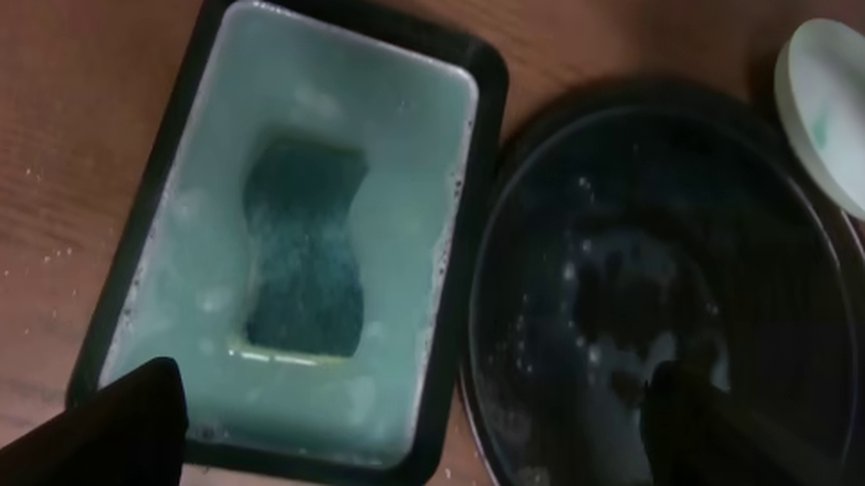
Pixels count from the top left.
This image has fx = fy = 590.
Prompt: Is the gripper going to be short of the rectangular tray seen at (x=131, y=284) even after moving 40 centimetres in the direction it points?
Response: No.

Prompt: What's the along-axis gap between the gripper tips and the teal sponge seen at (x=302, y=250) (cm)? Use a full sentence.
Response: The remaining forward travel before the fingers are even with the teal sponge seen at (x=302, y=250) is 22 centimetres.

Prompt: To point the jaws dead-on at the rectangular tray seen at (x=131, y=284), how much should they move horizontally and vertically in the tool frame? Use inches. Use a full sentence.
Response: To line the gripper up with the rectangular tray seen at (x=131, y=284) in its own frame, it should move 6 inches to the left and 4 inches down.

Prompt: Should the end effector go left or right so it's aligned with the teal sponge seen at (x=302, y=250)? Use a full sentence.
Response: Relative to the gripper, the teal sponge seen at (x=302, y=250) is on the left.

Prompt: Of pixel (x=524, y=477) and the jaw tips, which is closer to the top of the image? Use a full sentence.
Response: The jaw tips are closer to the top edge than pixel (x=524, y=477).

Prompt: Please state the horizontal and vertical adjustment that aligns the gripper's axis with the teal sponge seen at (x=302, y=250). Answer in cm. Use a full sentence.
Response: The sideways and vertical offset from the gripper's axis to the teal sponge seen at (x=302, y=250) is 6 centimetres to the left and 11 centimetres down.

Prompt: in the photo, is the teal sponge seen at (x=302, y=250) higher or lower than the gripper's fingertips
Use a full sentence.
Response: The teal sponge seen at (x=302, y=250) is higher in the photo.

